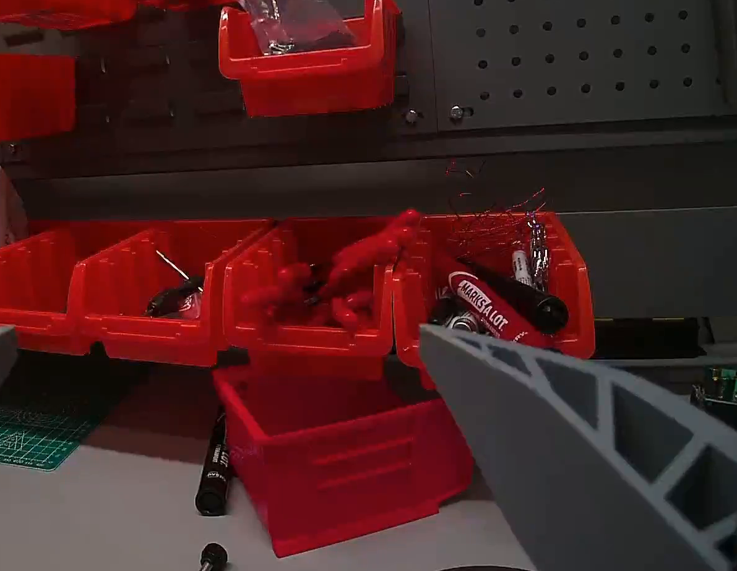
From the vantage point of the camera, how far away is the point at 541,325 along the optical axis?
1.102 feet

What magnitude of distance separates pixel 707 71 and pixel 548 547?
484 millimetres

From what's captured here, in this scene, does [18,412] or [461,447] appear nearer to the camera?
[461,447]

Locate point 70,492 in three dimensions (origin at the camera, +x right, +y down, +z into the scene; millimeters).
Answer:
(-197, 149, 396)

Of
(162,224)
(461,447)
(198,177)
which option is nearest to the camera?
(461,447)

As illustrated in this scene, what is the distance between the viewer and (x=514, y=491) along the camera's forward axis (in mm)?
92

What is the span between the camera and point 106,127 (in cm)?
54.9

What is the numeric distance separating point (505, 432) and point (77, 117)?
0.581 m

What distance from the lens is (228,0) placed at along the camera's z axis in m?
0.466

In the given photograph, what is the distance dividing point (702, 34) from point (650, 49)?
4.0cm

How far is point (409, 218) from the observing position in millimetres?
386

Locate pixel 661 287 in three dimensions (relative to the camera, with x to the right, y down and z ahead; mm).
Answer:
(220, 4, 483)

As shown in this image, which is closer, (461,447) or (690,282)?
(461,447)

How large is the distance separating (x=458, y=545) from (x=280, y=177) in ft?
1.066

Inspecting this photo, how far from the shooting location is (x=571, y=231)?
18.85 inches

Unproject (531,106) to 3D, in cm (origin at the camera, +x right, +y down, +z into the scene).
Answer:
(13.3, -13.8, 48.8)

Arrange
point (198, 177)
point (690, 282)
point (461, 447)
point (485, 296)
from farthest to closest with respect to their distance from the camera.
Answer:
1. point (198, 177)
2. point (690, 282)
3. point (461, 447)
4. point (485, 296)

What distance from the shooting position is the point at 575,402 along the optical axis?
0.087m

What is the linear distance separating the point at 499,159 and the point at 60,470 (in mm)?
419

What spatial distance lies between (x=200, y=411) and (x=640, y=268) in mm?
366

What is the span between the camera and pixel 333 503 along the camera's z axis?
36.1 centimetres

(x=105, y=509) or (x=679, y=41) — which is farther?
(x=679, y=41)

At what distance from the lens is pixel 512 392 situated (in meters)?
0.089
